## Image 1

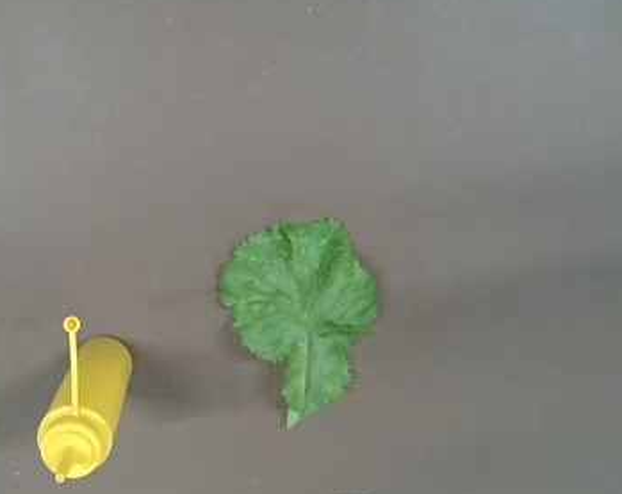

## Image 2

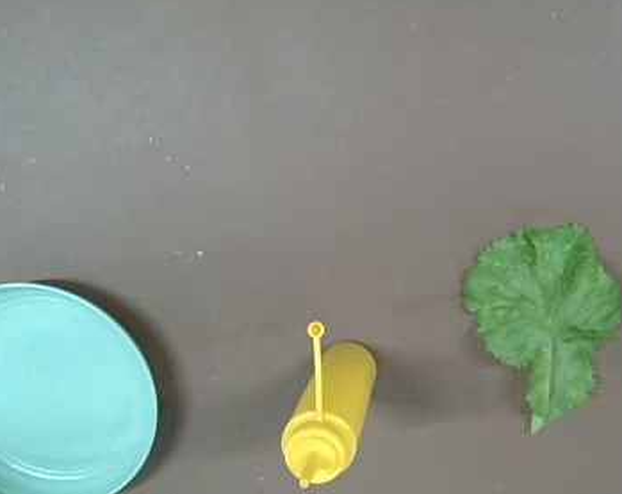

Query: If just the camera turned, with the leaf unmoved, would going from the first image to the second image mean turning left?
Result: Yes
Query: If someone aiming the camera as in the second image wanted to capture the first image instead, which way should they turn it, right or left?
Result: Right
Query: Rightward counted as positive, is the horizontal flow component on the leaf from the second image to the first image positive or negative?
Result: Negative
